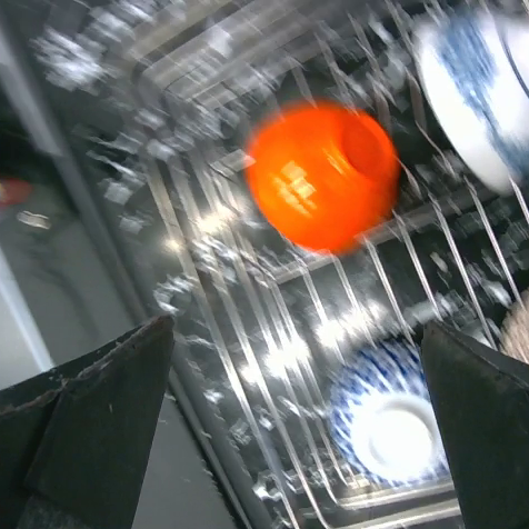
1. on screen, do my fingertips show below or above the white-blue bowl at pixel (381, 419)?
Above
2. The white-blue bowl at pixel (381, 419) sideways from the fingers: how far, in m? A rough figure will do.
Right: 0.06 metres
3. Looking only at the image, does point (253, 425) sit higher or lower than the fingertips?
Lower
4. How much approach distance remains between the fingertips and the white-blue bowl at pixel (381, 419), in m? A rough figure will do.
0.04 metres
